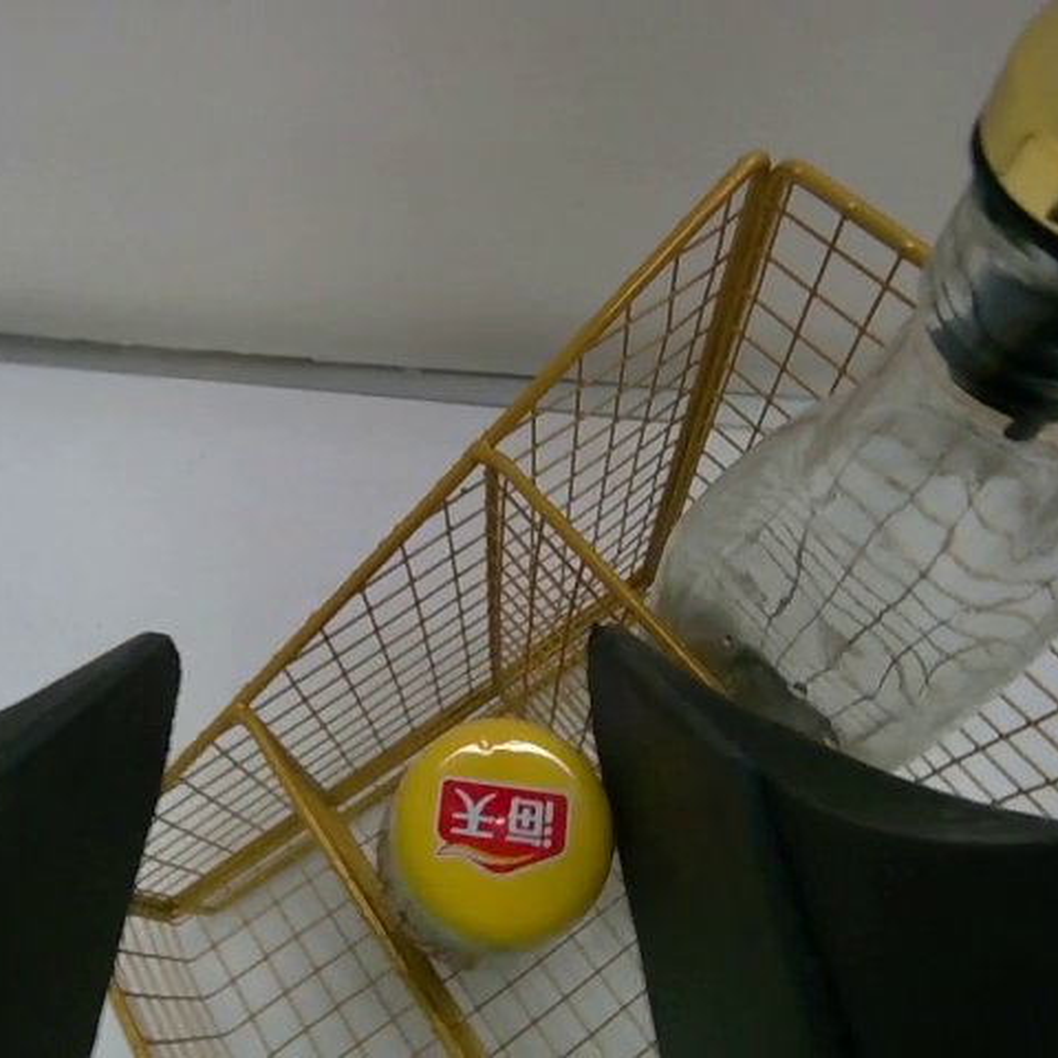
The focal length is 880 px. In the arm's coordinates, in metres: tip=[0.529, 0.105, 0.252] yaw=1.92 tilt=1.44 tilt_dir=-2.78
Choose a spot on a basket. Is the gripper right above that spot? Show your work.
Basket: at (263, 946)
Where the gripper would land: (468, 887)
Offset right in the picture ≈ -0.079 m
Offset up in the picture ≈ -0.019 m
Picture right, in the arm's axes = (cos(yaw), sin(yaw)) = (cos(1.92), sin(1.92)) = (-0.342, 0.940)
Picture up, in the arm's axes = (-sin(yaw), cos(yaw)) = (-0.940, -0.342)
Move = offset right · picture right + offset up · picture up = -0.079 · (-0.342, 0.940) + (-0.019) · (-0.940, -0.342) = (0.045, -0.068) m
Target = tip + move = (0.529, 0.105) + (0.045, -0.068) = (0.574, 0.037) m
Distance to move = √(0.045² + (-0.068)²) = 0.082 m
Lined up (within 0.02 m)? 0.082 ≥ 0.02, so no
